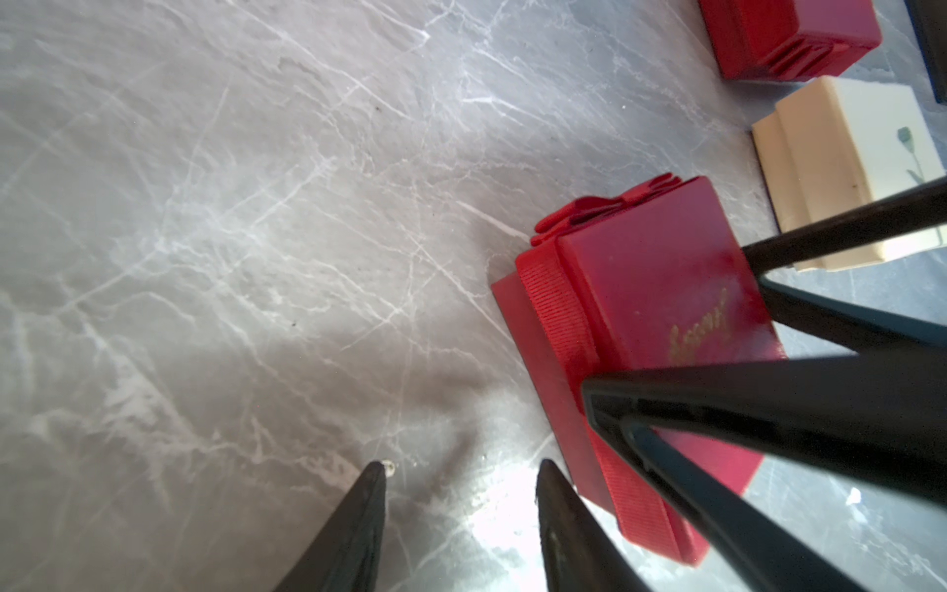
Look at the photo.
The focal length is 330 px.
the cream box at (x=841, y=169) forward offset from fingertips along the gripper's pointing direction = 10.5 centimetres.
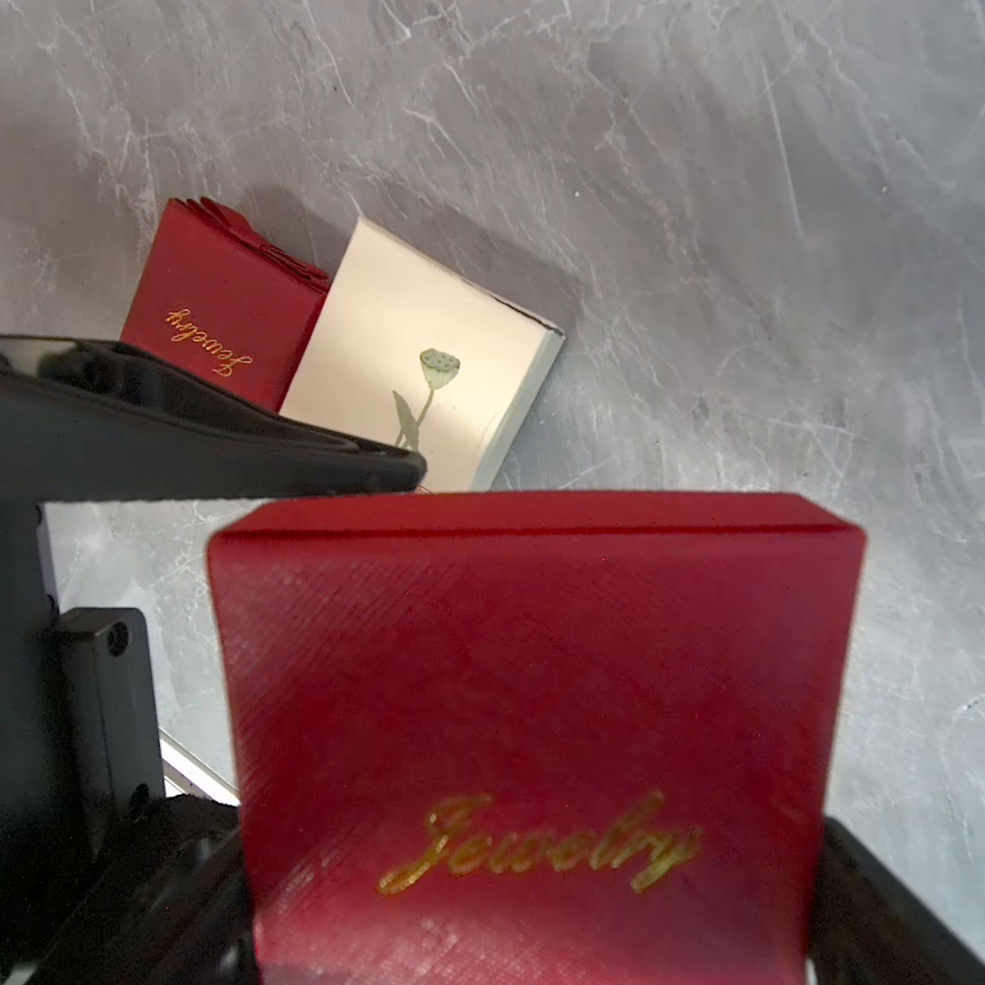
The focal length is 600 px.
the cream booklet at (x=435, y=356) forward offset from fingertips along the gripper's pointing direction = 16.8 centimetres.
